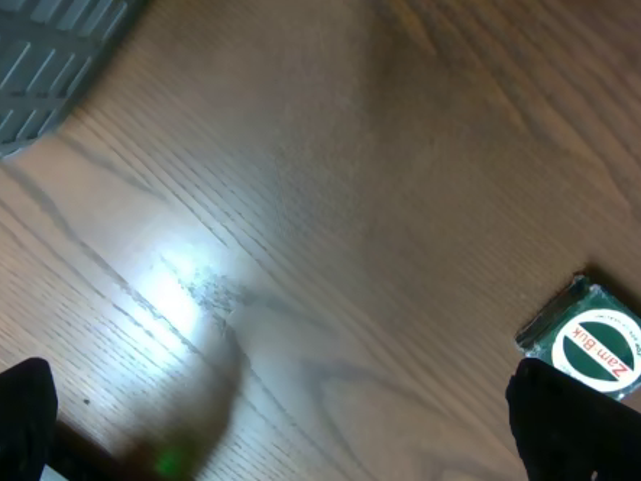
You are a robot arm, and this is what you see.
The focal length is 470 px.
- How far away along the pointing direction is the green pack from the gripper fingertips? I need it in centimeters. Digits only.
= 15.9
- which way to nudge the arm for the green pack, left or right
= right
